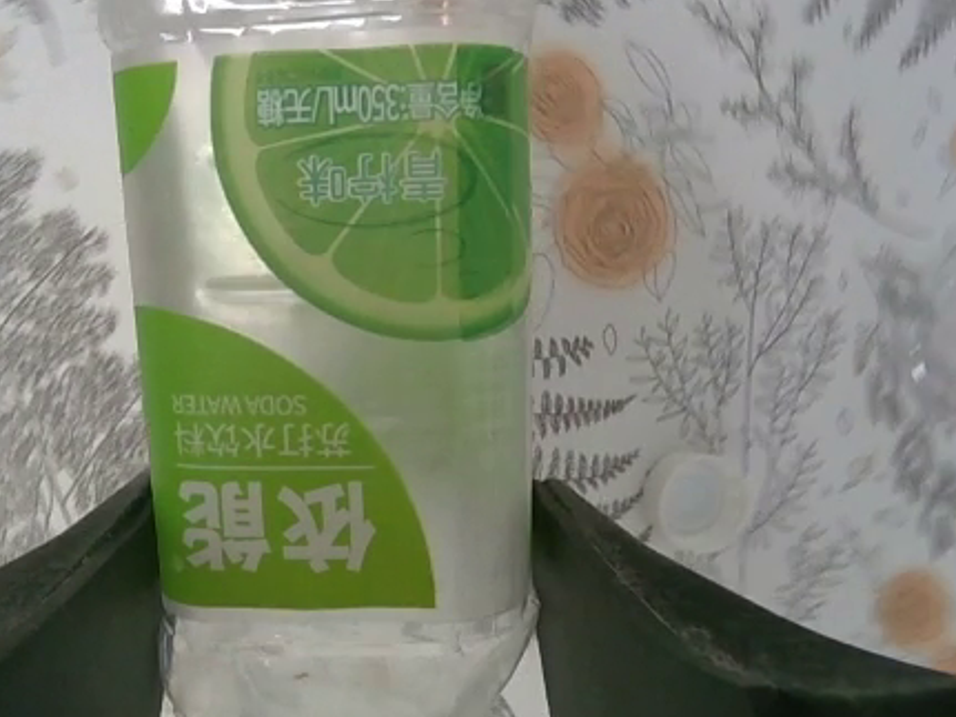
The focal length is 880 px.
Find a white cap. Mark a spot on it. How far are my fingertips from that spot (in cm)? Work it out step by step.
Where the fingertips would meet: pixel (357, 495), depth ≈ 14.9 cm
White cap: pixel (697, 491), depth ≈ 28.5 cm
Forward = object depth - fingertip depth = 28.5 - 14.9 = 13.6 cm
Right of the fingertips ≈ 11.0 cm
Down from the fingertips ≈ 1.7 cm
Distance = √(forward² + right² + down²) = √(13.6² + 11.0² + 1.7²) = 17.6 cm
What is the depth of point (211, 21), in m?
0.105
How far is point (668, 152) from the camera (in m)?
0.273
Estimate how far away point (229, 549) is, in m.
0.116
